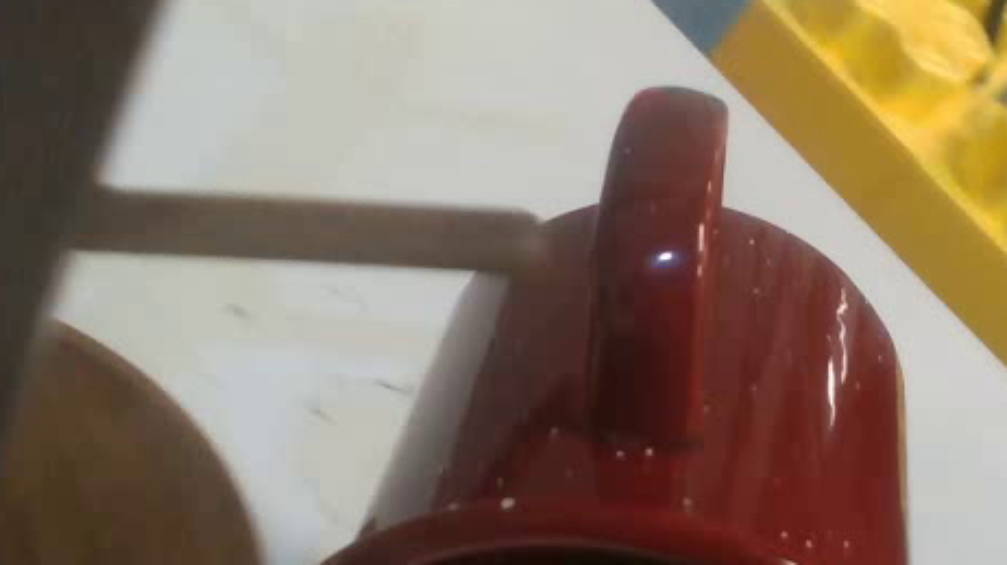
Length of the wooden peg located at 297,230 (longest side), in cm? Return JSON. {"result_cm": 6.1}
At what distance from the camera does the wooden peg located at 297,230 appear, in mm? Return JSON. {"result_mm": 191}
